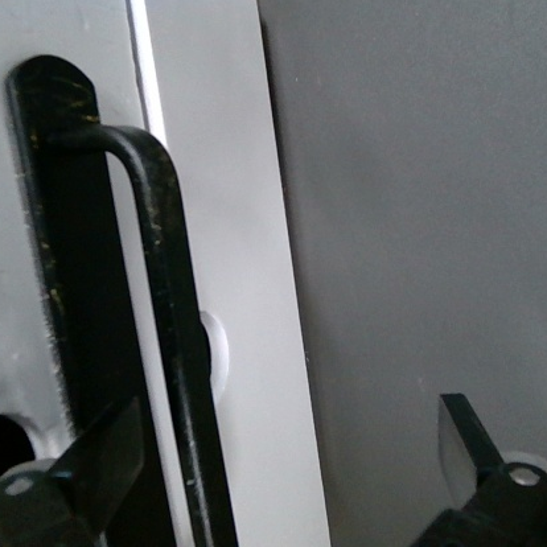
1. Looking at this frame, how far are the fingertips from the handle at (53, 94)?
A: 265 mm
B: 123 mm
B: 123 mm
